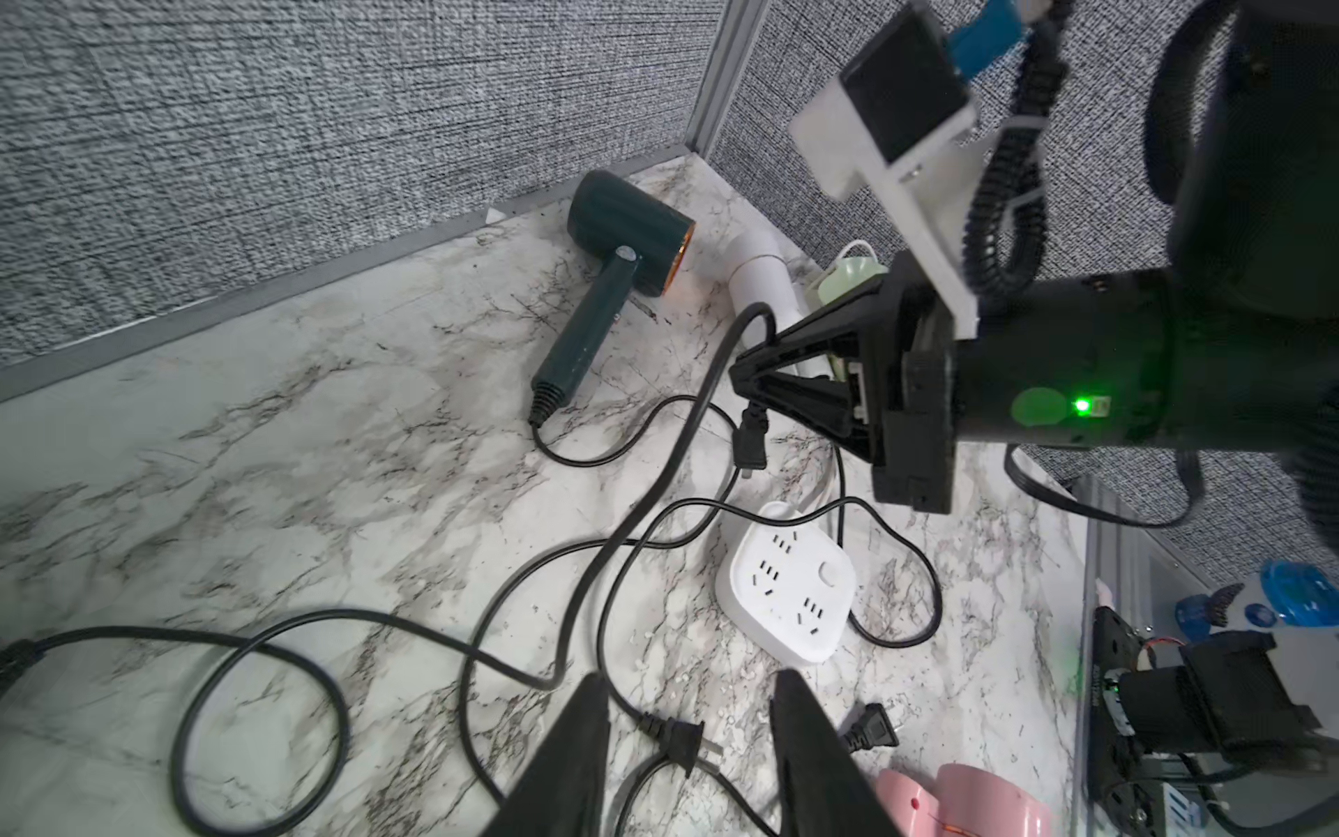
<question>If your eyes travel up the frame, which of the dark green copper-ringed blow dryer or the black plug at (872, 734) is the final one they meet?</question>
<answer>The dark green copper-ringed blow dryer</answer>
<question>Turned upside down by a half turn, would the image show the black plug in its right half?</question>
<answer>No</answer>
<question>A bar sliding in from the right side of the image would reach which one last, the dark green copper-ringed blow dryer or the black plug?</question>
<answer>The dark green copper-ringed blow dryer</answer>
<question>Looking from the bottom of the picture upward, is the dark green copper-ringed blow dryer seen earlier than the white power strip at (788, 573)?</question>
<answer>No</answer>
